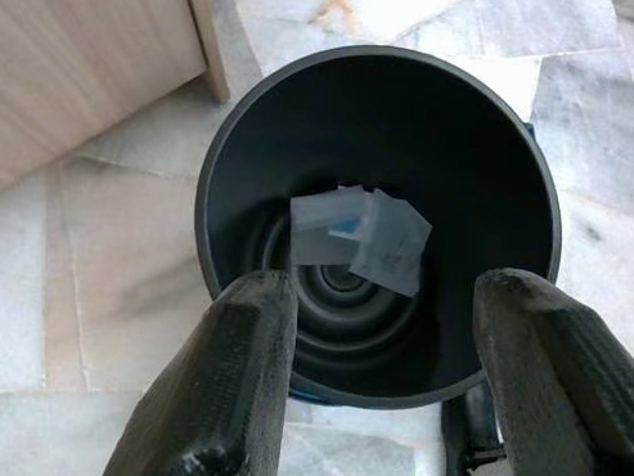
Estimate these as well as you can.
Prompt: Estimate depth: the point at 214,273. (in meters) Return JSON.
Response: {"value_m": 0.372}

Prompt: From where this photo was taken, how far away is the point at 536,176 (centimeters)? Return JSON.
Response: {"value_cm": 42.3}

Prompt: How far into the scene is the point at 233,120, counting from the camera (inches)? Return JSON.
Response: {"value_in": 15.4}

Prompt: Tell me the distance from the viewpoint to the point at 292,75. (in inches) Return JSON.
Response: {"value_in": 16.0}

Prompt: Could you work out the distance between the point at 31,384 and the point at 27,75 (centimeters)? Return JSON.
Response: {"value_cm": 36.4}

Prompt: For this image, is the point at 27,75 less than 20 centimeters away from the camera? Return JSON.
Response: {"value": false}

